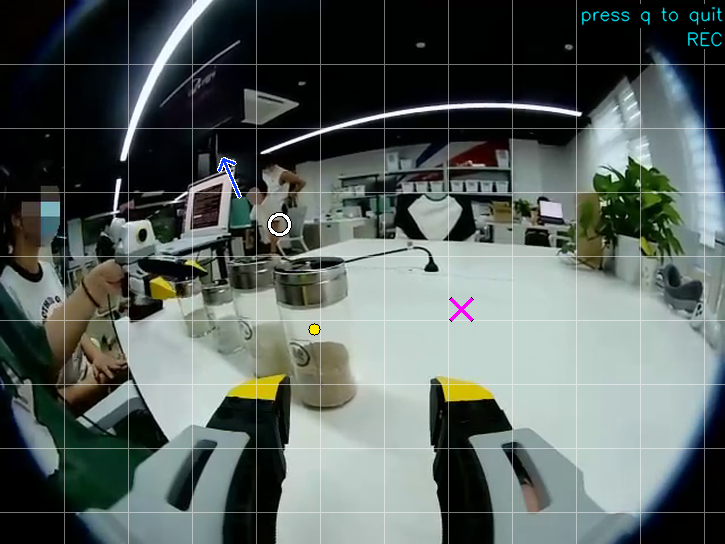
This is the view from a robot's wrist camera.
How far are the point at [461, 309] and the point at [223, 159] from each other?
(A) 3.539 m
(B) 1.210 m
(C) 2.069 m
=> (C) 2.069 m
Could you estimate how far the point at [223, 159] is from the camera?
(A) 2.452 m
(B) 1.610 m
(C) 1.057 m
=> (B) 1.610 m
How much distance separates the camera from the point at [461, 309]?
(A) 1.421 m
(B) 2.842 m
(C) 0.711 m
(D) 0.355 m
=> (D) 0.355 m
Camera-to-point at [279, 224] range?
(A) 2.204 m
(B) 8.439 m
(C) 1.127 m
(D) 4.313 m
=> (A) 2.204 m
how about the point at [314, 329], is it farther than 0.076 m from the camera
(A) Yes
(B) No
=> (A) Yes
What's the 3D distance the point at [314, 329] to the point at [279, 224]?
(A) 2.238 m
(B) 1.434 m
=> (A) 2.238 m
